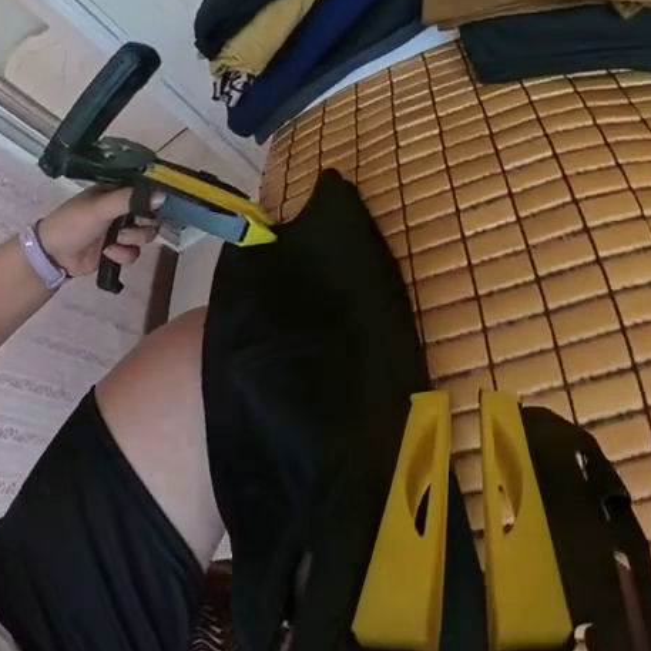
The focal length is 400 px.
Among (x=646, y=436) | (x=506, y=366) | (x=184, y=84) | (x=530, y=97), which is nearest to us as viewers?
(x=646, y=436)

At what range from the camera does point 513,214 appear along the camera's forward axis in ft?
0.87

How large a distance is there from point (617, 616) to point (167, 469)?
0.27 metres

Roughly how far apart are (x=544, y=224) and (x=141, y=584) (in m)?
0.37

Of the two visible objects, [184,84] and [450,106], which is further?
[184,84]

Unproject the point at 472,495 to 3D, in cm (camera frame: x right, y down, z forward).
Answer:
(8.1, 9.8, 20.5)

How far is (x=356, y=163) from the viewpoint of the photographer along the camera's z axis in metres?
0.39

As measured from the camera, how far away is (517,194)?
270 millimetres

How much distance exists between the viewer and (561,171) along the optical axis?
0.26 meters

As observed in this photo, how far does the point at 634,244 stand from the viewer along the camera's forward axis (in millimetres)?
203

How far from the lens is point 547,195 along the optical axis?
254 millimetres

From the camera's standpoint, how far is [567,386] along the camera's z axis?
7.87 inches

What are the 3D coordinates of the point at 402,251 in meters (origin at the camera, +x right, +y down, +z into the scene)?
(0.058, -0.059, 0.311)

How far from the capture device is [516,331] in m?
0.23

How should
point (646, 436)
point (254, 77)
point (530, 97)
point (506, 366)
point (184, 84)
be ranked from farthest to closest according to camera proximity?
point (184, 84), point (254, 77), point (530, 97), point (506, 366), point (646, 436)

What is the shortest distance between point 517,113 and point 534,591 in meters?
0.37

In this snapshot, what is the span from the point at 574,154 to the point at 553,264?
4.05 inches

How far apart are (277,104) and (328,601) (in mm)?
518

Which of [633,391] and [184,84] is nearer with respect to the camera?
[633,391]

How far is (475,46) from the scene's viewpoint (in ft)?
1.10

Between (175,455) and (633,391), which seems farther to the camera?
(175,455)

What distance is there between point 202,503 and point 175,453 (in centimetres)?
4.3

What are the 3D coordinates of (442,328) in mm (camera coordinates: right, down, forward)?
(78, 1, 264)
